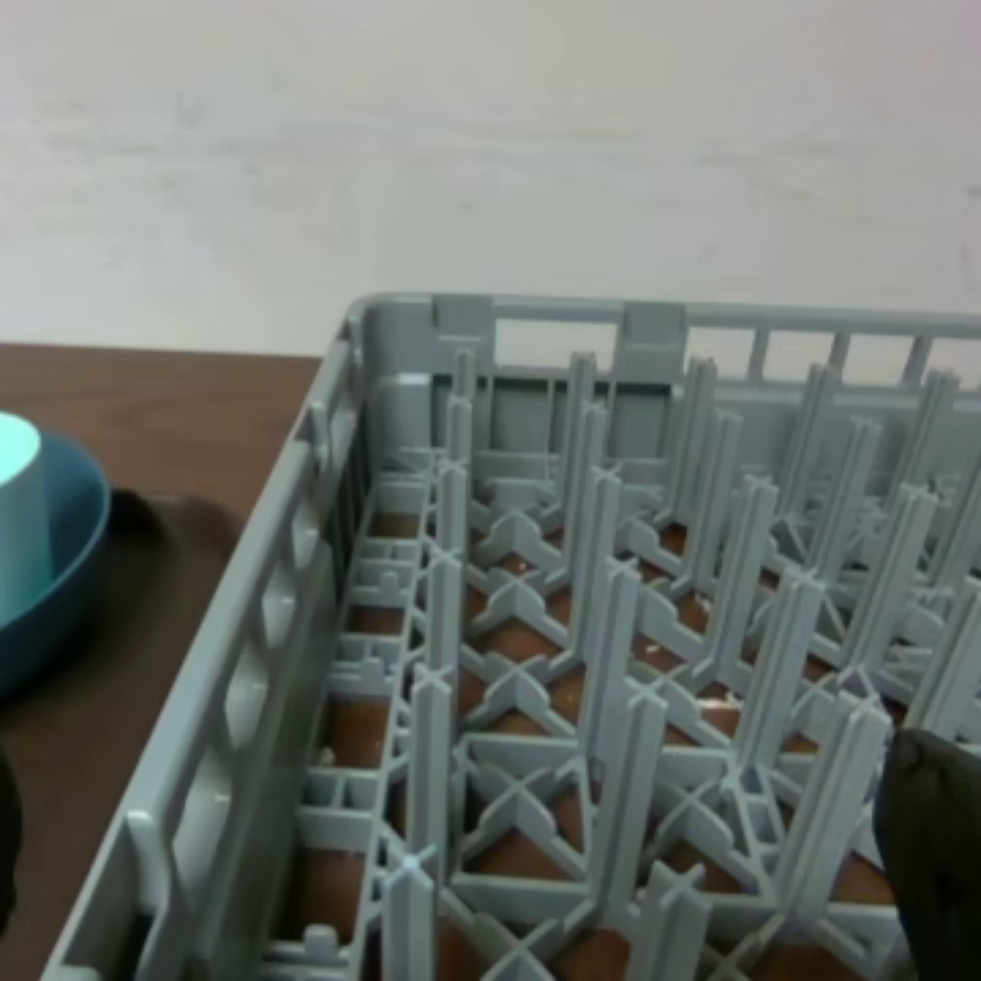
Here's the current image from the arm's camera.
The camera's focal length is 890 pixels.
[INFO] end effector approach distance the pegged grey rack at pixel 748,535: 218 mm
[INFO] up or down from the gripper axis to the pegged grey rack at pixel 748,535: Down
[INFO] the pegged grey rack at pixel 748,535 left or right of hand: Right
